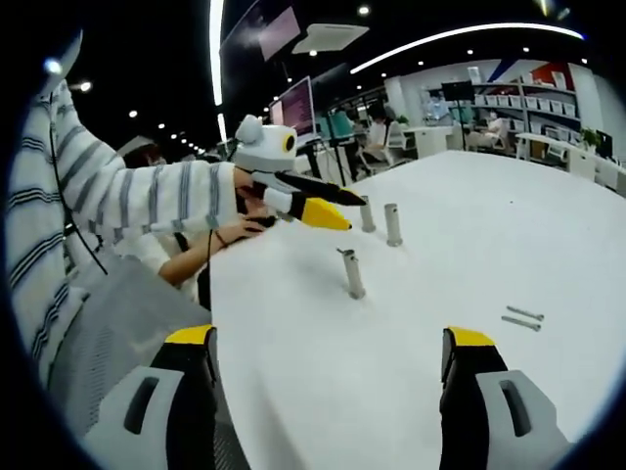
depth reading for the spot at pixel (x=201, y=314) (centimetres) = 26.5
the spot at pixel (x=265, y=317) depth (from camera) (centimetres) = 24.5
viewer distance to the spot at pixel (x=271, y=133) (centimetres) = 22.7
depth difference (the spot at pixel (x=292, y=247) farther than the spot at pixel (x=460, y=236)) (centimetres) = 11.7
Distance (the spot at pixel (x=171, y=323), the spot at pixel (x=271, y=133)) (centimetres) = 27.9
the spot at pixel (x=171, y=323) depth from viewpoint (centimetres) = 20.3
sensor-to-spot at pixel (x=362, y=96) distance (centimetres) = 487.4
dist the spot at pixel (x=460, y=236) to the spot at pixel (x=292, y=247) (centimetres) = 29.8
